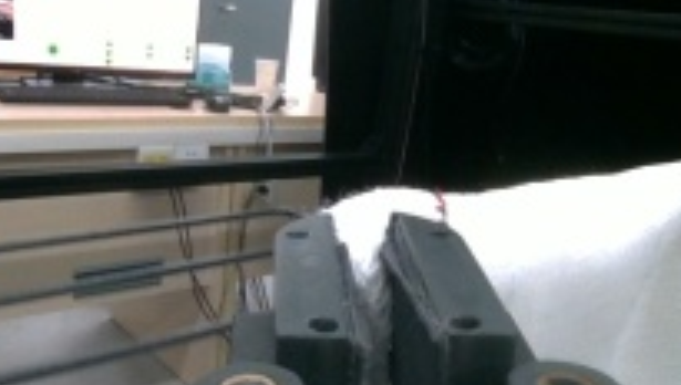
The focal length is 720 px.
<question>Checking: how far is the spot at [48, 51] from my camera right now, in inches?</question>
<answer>65.3</answer>
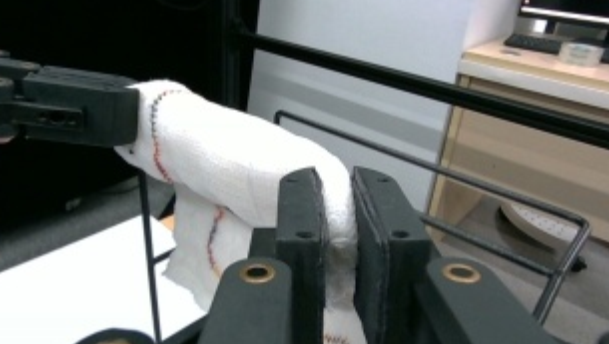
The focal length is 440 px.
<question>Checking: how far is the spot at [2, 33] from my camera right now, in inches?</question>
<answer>44.3</answer>
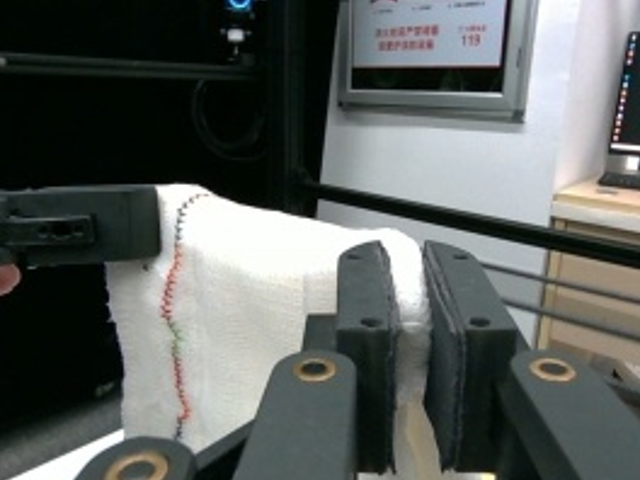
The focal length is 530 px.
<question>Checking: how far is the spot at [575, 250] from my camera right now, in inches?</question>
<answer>40.4</answer>
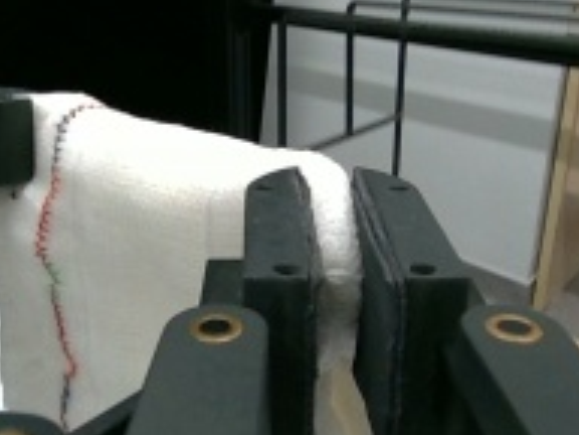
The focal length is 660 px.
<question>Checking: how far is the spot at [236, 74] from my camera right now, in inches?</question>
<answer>63.2</answer>
